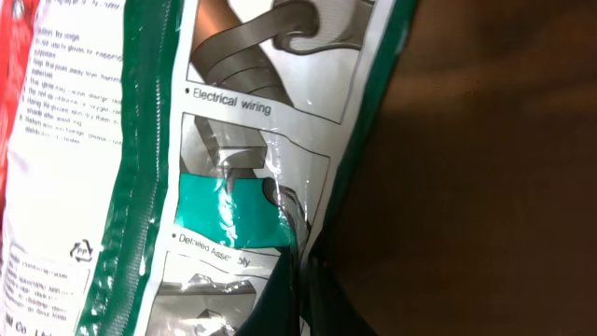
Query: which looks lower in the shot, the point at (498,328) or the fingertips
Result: The point at (498,328).
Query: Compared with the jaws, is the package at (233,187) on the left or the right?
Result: Left.
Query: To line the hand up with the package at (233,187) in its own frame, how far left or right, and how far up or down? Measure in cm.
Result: Left 1.8 centimetres, then up 2.8 centimetres.
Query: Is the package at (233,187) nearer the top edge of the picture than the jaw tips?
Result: Yes.
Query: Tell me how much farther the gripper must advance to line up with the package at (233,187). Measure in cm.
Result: 0.8 centimetres.
